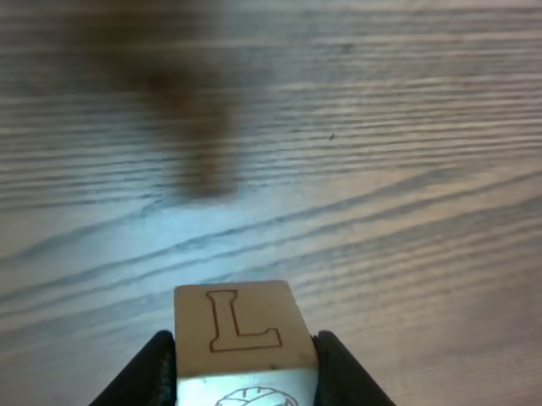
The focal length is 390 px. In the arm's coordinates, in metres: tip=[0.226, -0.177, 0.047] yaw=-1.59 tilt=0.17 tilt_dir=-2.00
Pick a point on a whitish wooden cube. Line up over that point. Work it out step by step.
Whitish wooden cube: pixel (247, 357)
Going straight down, the gripper lands at: (235, 352)
Error right in the image ~ 0.001 m
Error up in the image ~ 0.009 m
Image right, in the arm's axes = (cos(yaw), sin(yaw)) = (cos(-1.59), sin(-1.59)) = (-0.019, -1.000)
Image up, in the arm's axes = (-sin(yaw), cos(yaw)) = (1.000, -0.019)
Move = error right * image right + error up * image up = 0.001 * (-0.019, -1.000) + 0.009 * (1.000, -0.019) = (0.009, -0.001) m
Goal = tip + move = (0.226, -0.177) + (0.009, -0.001) = (0.235, -0.178) m
Length of the move = sqrt(0.009**2 + (-0.001)**2) = 0.009 m
Lined up to begin with (within 0.02 m)? 0.009 < 0.02, so yes
